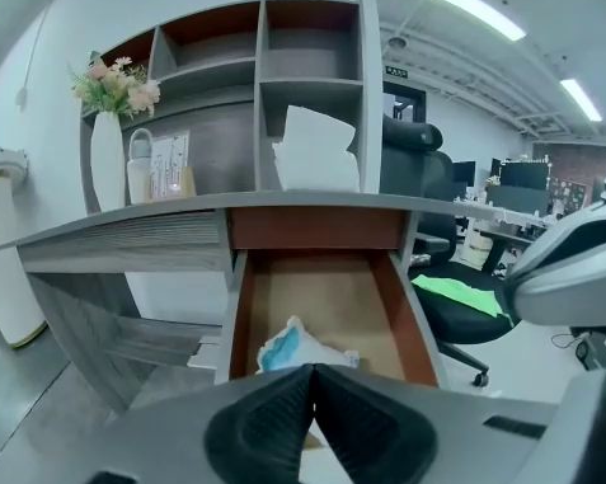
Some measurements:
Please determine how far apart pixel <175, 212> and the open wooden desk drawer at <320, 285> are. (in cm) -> 20.0 cm.
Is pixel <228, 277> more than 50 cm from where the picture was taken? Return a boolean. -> False
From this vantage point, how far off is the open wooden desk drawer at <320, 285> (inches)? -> 10.1 in.
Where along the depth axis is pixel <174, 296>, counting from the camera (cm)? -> 59.9 cm.
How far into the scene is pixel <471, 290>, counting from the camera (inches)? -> 18.7 in.
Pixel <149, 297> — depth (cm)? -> 61.4 cm.
